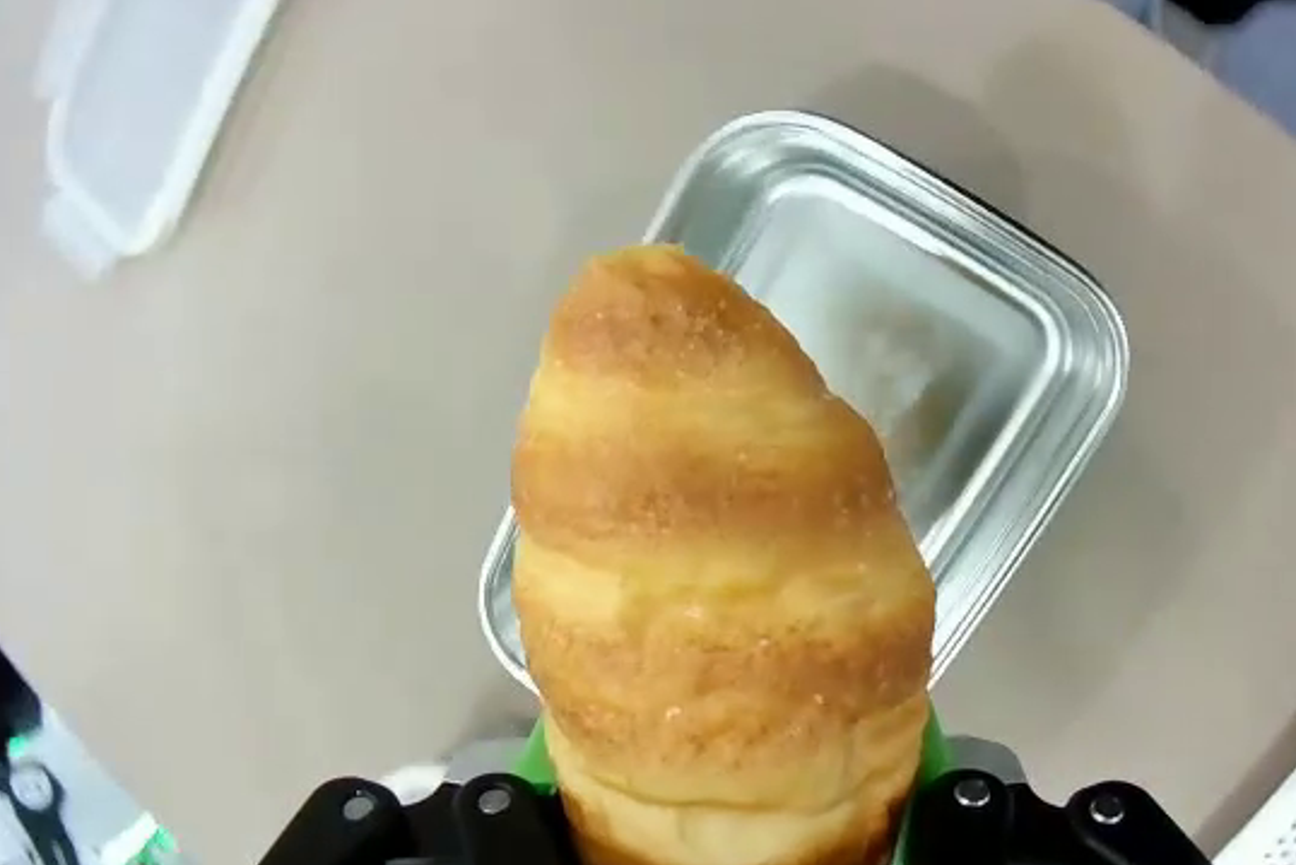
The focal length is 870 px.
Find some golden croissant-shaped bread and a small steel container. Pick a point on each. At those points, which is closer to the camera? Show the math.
Golden croissant-shaped bread: pixel (723, 589), depth: about 9.1 cm
Small steel container: pixel (952, 326), depth: about 25.9 cm
Comparison: 9.1 < 25.9
Closer to the camera: golden croissant-shaped bread
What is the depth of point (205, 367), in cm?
33.3
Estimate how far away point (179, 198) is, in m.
0.315
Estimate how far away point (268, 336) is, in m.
0.321
